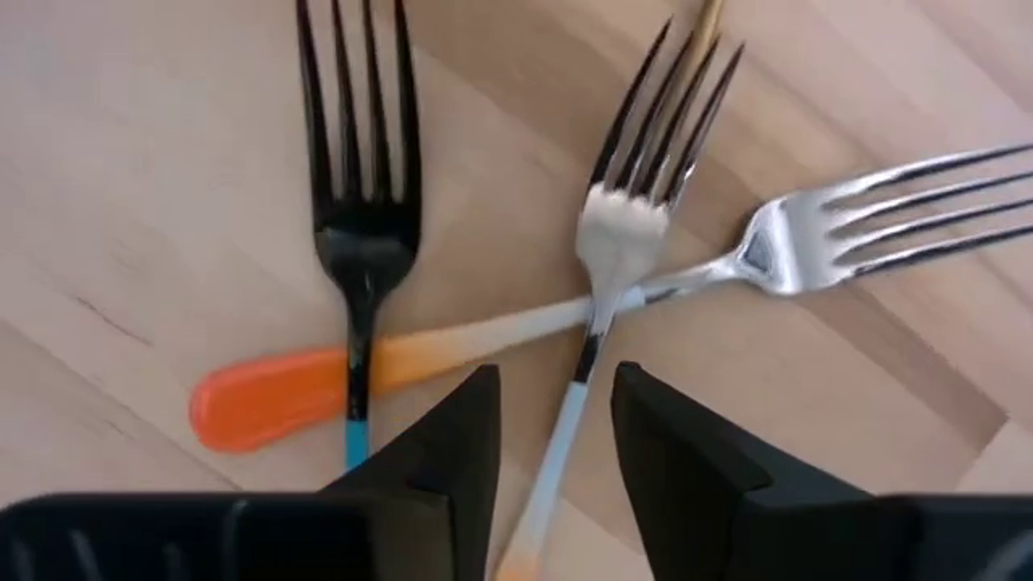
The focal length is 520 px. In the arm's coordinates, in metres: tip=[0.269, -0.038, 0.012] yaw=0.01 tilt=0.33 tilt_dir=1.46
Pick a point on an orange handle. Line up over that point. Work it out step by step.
Orange handle: at (486, 342)
Spot straight below the gripper: (550, 363)
Gap right in the image ≈ -0.016 m
Gap up in the image ≈ 0.006 m
Image right, in the arm's axes = (cos(yaw), sin(yaw)) = (cos(0.01), sin(0.01)) = (1.000, 0.010)
Image up, in the arm's axes = (-sin(yaw), cos(yaw)) = (-0.010, 1.000)
Move = gap right × image right + gap up × image up = -0.016 × (1.000, 0.010) + 0.006 × (-0.010, 1.000) = (-0.016, 0.006) m
New position = tip + move = (0.269, -0.038) + (-0.016, 0.006) = (0.253, -0.032) m
Distance to move = √((-0.016)² + 0.006²) = 0.017 m
Lined up before the move (within 0.02 m)? 0.017 < 0.02, so yes
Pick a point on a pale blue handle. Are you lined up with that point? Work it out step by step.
Pale blue handle: at (562, 431)
Spot straight below the gripper: (550, 363)
Gap right in the image ≈ 0.003 m
Gap up in the image ≈ -0.017 m
Image right, in the arm's axes = (cos(yaw), sin(yaw)) = (cos(0.01), sin(0.01)) = (1.000, 0.010)
Image up, in the arm's axes = (-sin(yaw), cos(yaw)) = (-0.010, 1.000)
Move = gap right × image right + gap up × image up = 0.003 × (1.000, 0.010) + (-0.017) × (-0.010, 1.000) = (0.003, -0.017) m
New position = tip + move = (0.269, -0.038) + (0.003, -0.017) = (0.272, -0.055) m
Distance to move = √(0.003² + (-0.017)²) = 0.017 m
Lined up (within 0.02 m)? 0.017 < 0.02, so yes
